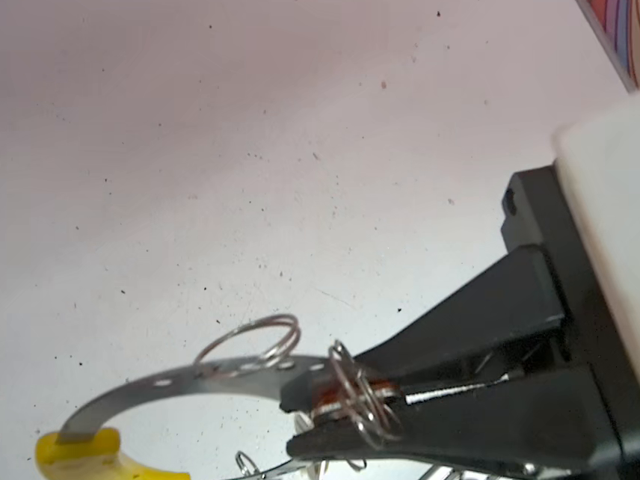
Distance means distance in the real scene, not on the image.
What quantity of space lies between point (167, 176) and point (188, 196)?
2.5 cm

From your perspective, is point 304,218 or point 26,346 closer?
point 26,346

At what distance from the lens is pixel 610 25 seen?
678 millimetres

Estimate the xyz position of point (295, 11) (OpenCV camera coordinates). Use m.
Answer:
(-0.022, -0.221, 0.519)

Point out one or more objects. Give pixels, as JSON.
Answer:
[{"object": "keyring", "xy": [192, 378]}]

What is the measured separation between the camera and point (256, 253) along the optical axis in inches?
18.37

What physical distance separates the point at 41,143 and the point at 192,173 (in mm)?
120

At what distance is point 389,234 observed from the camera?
0.50 m

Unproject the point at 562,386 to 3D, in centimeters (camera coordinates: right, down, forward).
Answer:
(5.6, 3.1, 11.0)

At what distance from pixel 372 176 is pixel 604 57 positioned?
0.38 meters

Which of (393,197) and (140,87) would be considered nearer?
(140,87)

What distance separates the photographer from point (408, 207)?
20.17 inches

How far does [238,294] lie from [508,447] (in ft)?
1.19

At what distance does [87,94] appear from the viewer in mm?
454

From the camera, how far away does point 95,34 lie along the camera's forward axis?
465 millimetres

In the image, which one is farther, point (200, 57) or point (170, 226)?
point (200, 57)

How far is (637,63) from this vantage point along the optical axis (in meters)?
0.67

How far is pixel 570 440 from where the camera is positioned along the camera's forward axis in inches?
4.17
